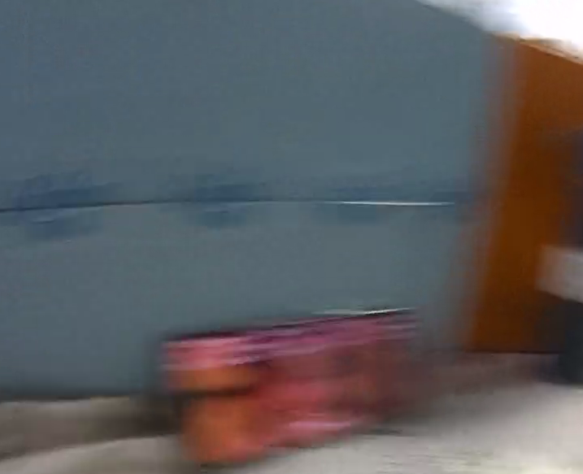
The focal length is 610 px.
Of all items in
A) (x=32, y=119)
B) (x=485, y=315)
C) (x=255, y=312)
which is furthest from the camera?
(x=485, y=315)

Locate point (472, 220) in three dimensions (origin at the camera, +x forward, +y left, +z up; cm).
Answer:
(42.1, -12.7, 1.4)

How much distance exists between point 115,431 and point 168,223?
0.103 metres

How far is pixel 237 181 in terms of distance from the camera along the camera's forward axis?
1.020ft

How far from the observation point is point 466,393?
0.402 meters

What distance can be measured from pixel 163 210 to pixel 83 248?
0.043 meters

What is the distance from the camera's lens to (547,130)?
1.470 ft

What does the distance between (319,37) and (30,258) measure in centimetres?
18.1

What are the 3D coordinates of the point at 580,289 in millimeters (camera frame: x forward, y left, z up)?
(436, -224, -36)

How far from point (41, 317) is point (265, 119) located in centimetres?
14.6

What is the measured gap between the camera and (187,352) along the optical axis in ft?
0.987

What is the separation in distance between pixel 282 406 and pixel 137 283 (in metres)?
0.102

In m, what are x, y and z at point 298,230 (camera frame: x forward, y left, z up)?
(0.340, -0.004, 0.004)

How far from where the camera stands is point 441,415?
1.193 ft

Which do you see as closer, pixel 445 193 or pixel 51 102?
pixel 51 102

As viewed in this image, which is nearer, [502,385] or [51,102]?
[51,102]

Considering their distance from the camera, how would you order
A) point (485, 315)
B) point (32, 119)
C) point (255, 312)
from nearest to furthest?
point (32, 119)
point (255, 312)
point (485, 315)

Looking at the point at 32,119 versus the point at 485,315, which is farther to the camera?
the point at 485,315

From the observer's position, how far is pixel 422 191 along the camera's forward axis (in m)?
0.386

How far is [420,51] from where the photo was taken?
35.4cm

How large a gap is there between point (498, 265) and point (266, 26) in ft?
0.924

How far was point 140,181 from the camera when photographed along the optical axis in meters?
0.281

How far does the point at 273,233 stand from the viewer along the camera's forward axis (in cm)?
33.2
